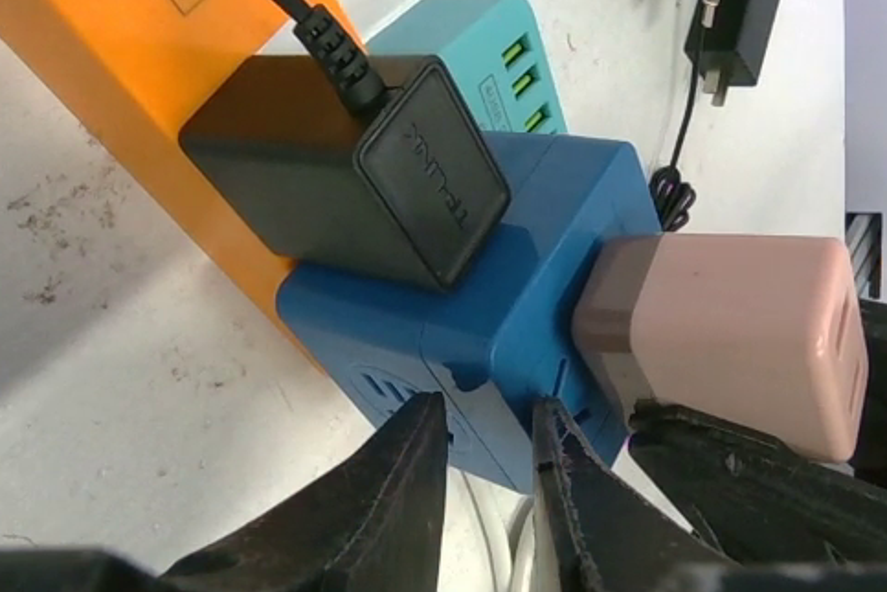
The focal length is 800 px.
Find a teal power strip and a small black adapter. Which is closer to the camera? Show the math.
Teal power strip: pixel (474, 32), depth ≈ 20.5 cm
Small black adapter: pixel (371, 197), depth ≈ 12.5 cm
Compare the depths: 12.5 < 20.5
Answer: small black adapter
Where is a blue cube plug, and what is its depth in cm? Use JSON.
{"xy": [474, 344], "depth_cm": 13.4}
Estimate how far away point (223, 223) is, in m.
0.167
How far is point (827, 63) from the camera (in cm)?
53.2
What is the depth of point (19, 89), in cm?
15.1
